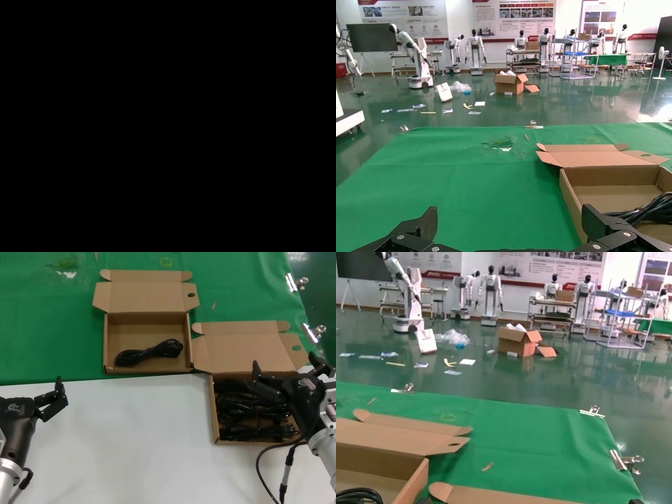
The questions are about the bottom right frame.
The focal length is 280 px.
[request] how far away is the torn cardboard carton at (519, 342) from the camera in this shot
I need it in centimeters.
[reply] 432.9 centimeters
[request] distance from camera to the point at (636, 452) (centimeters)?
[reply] 204.3 centimeters
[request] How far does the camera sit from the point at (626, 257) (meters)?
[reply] 5.790 meters
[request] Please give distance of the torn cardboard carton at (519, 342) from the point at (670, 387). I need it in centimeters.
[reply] 220.9 centimeters
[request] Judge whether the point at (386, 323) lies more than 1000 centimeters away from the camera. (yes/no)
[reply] no
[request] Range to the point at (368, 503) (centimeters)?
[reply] 39.4 centimeters
